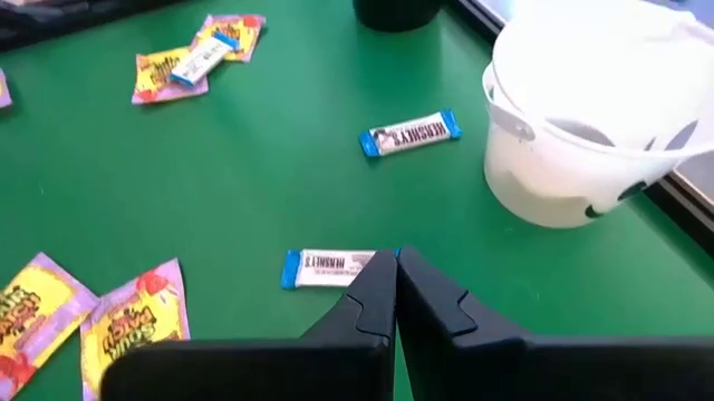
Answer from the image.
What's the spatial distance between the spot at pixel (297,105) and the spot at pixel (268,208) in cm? approx. 12.8 centimeters
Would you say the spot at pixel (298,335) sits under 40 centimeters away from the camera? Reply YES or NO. YES
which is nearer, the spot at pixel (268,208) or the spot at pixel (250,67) the spot at pixel (268,208)
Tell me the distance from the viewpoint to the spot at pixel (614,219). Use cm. approx. 29.4 centimeters
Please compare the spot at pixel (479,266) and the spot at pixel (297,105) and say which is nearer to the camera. the spot at pixel (479,266)
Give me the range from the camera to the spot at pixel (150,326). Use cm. approx. 25.9 centimeters
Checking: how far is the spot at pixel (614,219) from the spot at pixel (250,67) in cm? approx. 40.0 centimeters
